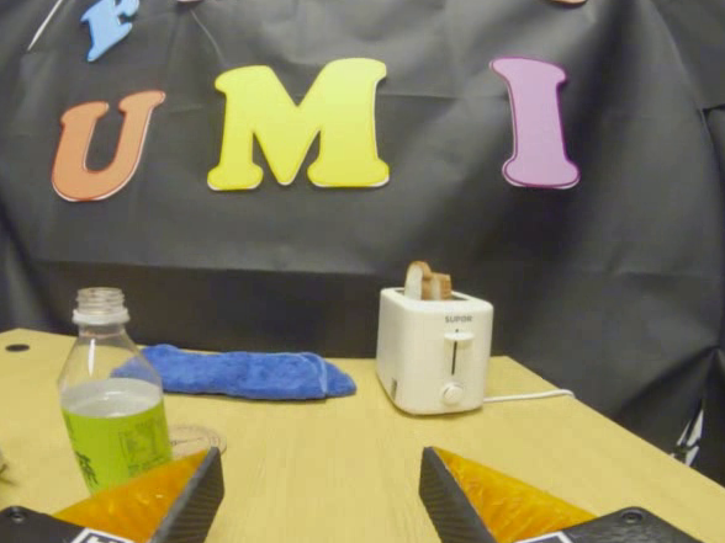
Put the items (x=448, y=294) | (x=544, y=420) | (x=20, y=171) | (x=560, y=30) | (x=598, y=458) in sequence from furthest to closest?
(x=20, y=171)
(x=560, y=30)
(x=448, y=294)
(x=544, y=420)
(x=598, y=458)

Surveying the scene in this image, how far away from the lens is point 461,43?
0.694 m

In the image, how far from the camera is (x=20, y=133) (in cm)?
75.8

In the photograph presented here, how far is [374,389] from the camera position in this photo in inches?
22.97

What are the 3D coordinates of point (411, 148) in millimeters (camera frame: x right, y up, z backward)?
(94, 260, -703)

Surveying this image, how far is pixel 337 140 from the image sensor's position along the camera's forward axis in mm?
721

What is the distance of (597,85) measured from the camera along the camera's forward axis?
2.058 feet

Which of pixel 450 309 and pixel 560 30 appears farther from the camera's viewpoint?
pixel 560 30

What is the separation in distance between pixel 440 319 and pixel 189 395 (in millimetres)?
370

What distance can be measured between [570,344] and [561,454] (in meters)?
0.362

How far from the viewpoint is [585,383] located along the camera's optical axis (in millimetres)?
655

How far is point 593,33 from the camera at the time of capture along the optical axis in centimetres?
62.6

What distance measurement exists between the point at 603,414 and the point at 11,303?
57.77 inches

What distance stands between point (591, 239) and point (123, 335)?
72.0 centimetres

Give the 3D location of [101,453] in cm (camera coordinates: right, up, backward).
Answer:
(-12.9, -10.4, -14.7)

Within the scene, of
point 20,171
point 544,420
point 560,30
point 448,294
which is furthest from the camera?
point 20,171

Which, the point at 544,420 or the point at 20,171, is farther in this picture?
the point at 20,171

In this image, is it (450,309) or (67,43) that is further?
(67,43)

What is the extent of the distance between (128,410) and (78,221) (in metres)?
0.824

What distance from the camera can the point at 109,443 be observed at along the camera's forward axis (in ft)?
0.488

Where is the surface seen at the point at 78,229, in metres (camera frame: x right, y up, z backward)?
(-0.651, 0.115, -0.739)

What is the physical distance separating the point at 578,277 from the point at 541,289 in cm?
7.7

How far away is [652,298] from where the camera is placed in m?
0.612
